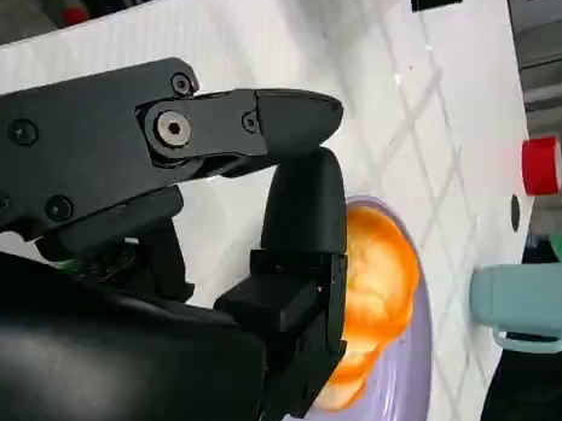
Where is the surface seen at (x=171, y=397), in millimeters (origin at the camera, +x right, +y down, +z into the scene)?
(-16, 26, 65)

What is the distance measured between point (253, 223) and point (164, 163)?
17.4 centimetres

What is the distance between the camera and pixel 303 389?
104 millimetres

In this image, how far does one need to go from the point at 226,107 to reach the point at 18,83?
0.355 feet

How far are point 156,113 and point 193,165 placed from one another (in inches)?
0.48

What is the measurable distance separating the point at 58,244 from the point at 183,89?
0.126 feet

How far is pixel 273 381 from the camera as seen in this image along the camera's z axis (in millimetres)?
92

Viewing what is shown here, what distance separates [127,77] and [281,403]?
0.071 m

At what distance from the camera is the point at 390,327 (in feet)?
0.951

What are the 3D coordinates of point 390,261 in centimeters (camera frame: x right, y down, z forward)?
(7.0, 3.2, 30.0)

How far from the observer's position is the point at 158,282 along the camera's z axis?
113mm

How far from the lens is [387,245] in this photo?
0.302m

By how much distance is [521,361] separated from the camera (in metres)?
0.883

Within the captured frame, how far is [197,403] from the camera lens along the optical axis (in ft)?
0.224

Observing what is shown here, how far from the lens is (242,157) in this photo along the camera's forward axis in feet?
0.340

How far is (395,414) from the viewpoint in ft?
1.208

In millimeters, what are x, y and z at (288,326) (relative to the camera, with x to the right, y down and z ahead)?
(2, 25, 101)
